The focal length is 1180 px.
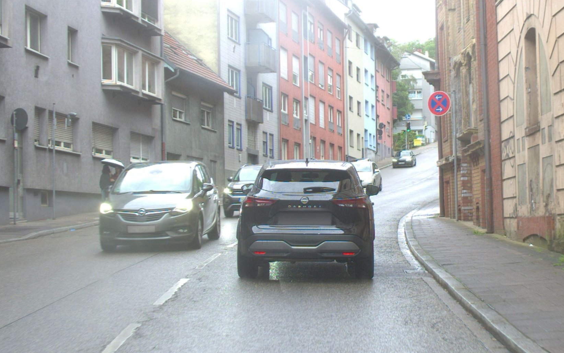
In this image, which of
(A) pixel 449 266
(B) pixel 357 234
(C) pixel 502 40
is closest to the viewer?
(B) pixel 357 234

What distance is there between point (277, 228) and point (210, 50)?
43163 mm

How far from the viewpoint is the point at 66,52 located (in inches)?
1444

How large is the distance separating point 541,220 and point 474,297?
6.72m

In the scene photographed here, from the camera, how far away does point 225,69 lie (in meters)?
57.0

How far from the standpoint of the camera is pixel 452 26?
30.2 meters

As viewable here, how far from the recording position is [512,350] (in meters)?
10.0

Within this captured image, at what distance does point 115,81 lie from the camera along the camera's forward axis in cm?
4142

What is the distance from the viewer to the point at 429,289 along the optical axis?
14.5 metres

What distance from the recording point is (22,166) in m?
32.9

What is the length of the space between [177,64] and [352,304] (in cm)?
3587

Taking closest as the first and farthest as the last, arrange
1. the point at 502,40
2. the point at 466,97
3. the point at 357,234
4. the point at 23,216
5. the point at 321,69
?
the point at 357,234, the point at 502,40, the point at 466,97, the point at 23,216, the point at 321,69

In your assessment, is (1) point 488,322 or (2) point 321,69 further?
(2) point 321,69

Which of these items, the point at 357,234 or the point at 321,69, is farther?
the point at 321,69

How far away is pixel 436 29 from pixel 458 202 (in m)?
4.91

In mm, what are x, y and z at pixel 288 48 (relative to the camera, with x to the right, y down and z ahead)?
(355, -7473, 69320)

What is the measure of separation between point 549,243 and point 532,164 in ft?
5.69

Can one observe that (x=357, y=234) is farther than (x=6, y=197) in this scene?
No

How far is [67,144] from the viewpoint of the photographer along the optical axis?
37.2m

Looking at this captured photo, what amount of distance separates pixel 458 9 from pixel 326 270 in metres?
16.2

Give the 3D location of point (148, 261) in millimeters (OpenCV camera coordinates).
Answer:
(-2129, 1347, 18865)

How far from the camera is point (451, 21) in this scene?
30173 mm

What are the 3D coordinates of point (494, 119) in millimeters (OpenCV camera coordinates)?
(4371, -1164, 24255)
